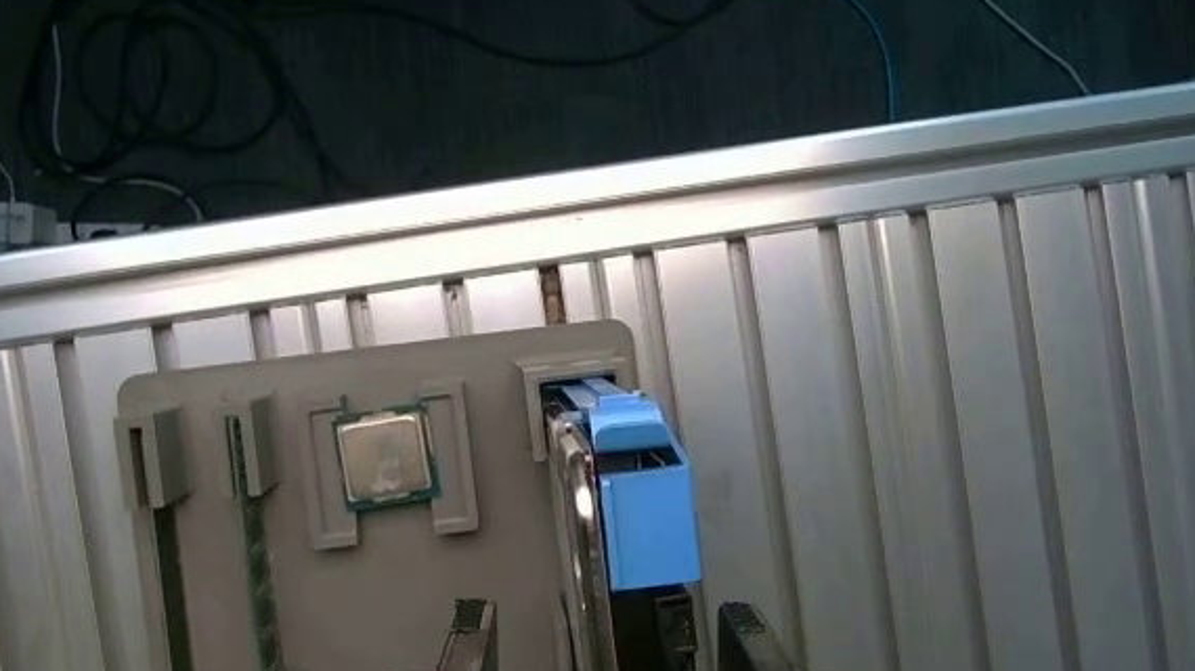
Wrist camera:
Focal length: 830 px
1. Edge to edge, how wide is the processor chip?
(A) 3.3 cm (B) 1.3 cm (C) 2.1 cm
(A)
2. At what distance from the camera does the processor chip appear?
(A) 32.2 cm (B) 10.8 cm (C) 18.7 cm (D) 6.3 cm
(A)
